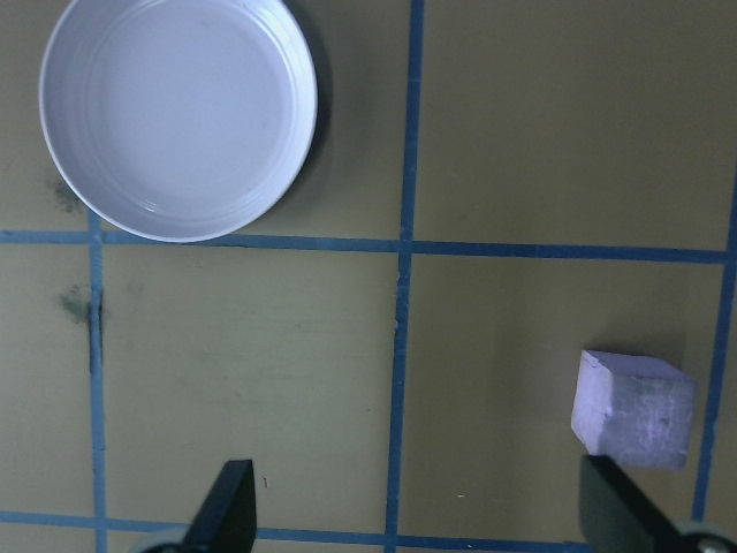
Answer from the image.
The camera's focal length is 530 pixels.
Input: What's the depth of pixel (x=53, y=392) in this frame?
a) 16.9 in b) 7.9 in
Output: a
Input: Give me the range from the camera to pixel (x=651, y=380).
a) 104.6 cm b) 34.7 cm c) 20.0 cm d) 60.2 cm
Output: b
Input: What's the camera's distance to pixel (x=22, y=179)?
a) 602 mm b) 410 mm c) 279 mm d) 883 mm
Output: b
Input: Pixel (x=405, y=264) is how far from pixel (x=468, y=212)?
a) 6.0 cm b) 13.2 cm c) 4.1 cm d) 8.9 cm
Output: a
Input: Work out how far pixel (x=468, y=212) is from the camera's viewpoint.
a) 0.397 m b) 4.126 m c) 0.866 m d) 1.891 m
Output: a
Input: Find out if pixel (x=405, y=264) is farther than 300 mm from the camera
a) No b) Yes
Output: b
